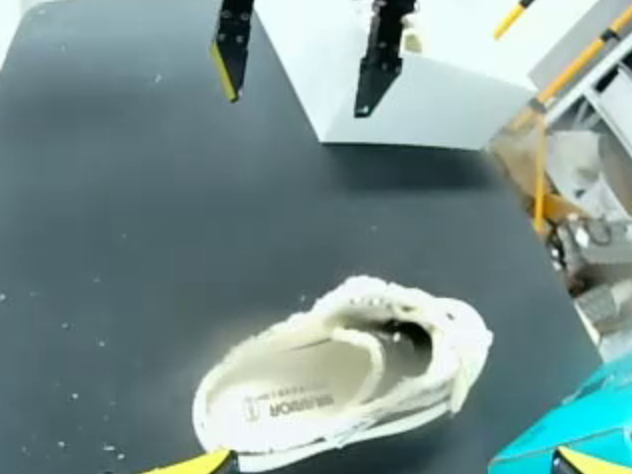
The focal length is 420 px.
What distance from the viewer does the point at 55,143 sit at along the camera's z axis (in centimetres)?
36.5

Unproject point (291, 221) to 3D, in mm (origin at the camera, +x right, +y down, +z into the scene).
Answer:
(-24, -16, 410)

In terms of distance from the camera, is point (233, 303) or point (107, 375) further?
point (233, 303)

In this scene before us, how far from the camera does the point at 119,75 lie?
44.7 cm

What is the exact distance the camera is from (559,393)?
40.7 cm

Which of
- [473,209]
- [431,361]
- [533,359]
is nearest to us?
[431,361]

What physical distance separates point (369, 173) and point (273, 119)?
0.13m

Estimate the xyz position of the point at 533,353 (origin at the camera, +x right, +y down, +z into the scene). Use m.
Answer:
(0.248, 0.129, 0.427)

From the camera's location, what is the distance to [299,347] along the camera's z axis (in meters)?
0.28

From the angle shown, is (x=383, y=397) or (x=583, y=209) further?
(x=583, y=209)

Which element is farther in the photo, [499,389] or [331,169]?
[331,169]

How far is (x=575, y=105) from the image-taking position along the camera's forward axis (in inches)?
82.08

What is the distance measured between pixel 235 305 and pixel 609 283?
1746mm

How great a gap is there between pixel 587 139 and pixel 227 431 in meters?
2.56

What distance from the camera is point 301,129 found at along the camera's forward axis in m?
0.49

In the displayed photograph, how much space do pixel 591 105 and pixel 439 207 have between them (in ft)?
7.49

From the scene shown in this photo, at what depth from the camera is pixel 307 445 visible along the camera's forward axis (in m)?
0.25

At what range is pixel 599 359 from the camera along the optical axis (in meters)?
0.47

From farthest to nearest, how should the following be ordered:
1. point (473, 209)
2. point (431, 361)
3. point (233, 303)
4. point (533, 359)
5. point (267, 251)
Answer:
point (473, 209), point (533, 359), point (267, 251), point (233, 303), point (431, 361)

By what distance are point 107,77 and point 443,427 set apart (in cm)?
52.6

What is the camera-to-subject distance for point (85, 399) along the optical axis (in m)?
0.25

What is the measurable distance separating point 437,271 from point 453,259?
0.114ft

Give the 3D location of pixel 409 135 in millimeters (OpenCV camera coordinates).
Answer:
(117, -136, 538)
